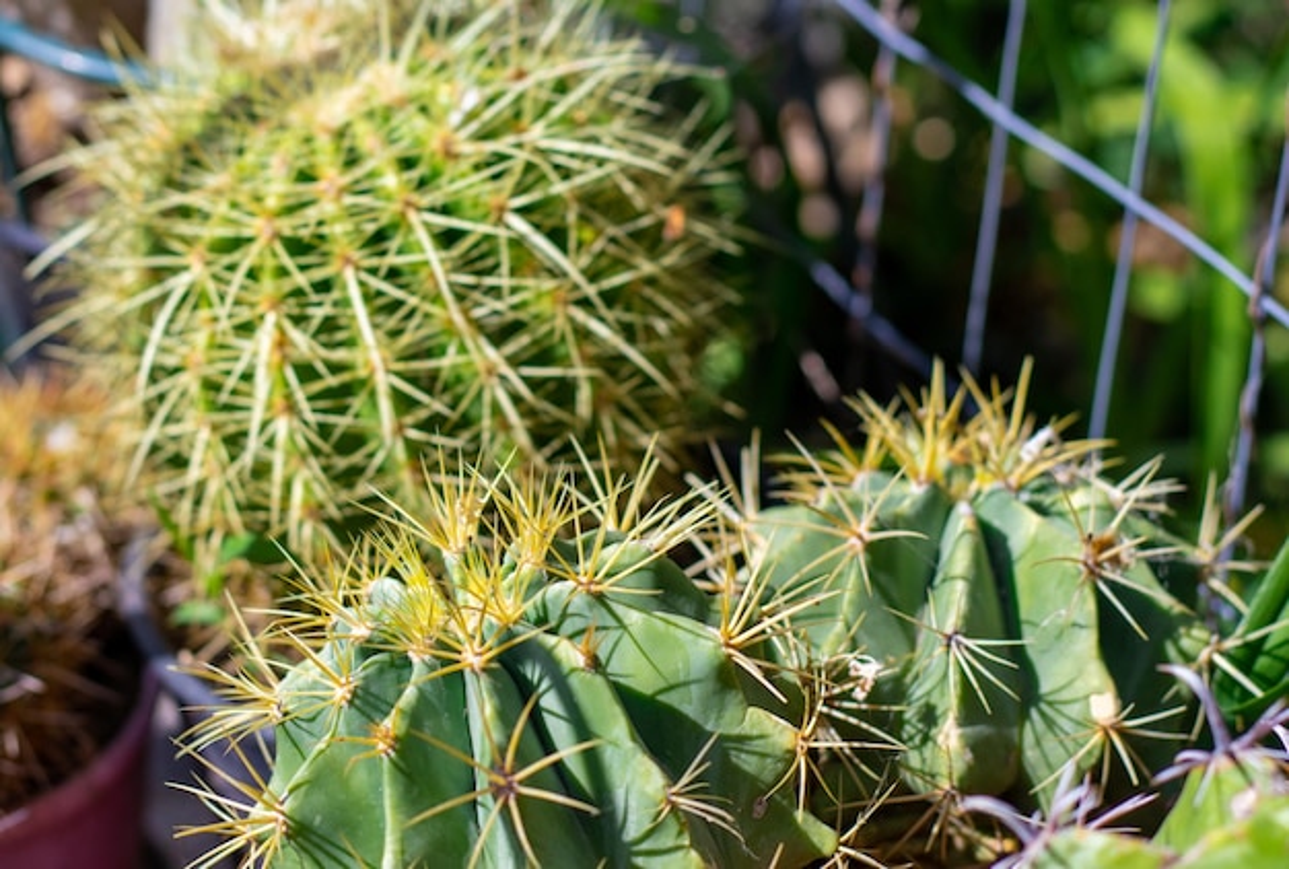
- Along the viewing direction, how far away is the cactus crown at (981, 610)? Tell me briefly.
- 594 mm or so.
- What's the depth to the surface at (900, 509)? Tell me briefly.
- About 611 mm from the camera.
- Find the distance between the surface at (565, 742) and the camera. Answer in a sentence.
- I'd estimate 526 mm.
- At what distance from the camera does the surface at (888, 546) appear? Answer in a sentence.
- It's about 605 mm away.
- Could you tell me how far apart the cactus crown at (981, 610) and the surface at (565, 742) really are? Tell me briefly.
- Around 133 mm, point to point.
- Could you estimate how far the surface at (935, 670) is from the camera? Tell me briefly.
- About 593 mm.
